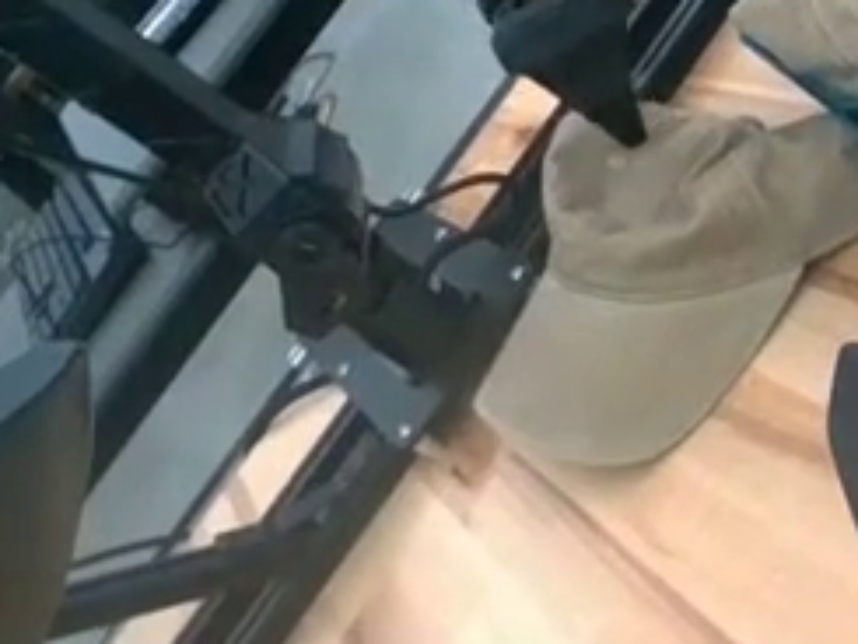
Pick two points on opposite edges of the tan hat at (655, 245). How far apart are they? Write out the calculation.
Actual span: about 18.9 cm
Opposite edges: (495, 426), (760, 128)
Span in pixels = sqrt((760 - 495)^2 + (426 - 128)^2) = 399 px
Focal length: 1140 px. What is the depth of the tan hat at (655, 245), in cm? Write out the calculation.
Distance from the camera = focal length * actual span / span in pixels = 1140 * 18.9 / 399 = 54.0 cm
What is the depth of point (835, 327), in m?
0.465
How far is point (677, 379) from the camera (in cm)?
50.1
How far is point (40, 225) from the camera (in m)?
1.365
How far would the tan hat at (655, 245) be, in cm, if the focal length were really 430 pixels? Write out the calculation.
Distance from the camera = focal length * actual span / span in pixels = 430 * 18.9 / 399 = 20.4 cm
